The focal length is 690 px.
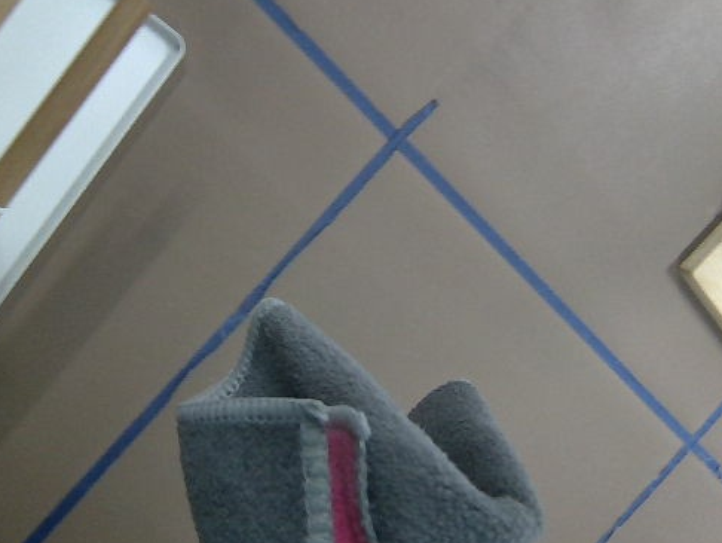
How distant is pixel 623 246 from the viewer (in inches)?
21.73

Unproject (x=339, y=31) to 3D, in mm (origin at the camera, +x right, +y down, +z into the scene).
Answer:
(-14, -156, 451)

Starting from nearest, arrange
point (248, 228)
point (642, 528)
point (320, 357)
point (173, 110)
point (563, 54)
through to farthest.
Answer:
point (320, 357), point (173, 110), point (248, 228), point (563, 54), point (642, 528)

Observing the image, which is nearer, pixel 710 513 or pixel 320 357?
pixel 320 357

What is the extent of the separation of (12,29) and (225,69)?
0.12 metres

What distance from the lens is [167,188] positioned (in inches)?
17.57

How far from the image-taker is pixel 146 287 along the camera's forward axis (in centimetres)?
45.9

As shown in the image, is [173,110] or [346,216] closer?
[173,110]

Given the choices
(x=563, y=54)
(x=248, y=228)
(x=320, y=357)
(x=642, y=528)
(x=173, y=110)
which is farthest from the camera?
(x=642, y=528)

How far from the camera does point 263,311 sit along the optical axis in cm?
22.4

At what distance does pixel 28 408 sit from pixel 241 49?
271 millimetres

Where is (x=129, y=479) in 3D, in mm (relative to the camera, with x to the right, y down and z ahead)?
(-162, 146, 488)

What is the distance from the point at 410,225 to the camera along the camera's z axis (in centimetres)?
49.8

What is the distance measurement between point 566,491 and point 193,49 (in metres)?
0.47

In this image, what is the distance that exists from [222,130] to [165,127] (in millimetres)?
35

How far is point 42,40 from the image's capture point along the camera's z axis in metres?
0.41

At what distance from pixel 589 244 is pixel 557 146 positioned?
8.4 centimetres

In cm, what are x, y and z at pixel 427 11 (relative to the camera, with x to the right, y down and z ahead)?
(4.4, -17.5, 46.3)

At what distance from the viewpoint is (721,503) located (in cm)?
65.4

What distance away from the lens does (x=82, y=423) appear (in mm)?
470

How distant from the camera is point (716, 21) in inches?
20.64

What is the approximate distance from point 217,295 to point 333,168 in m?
0.12

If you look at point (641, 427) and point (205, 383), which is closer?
point (205, 383)
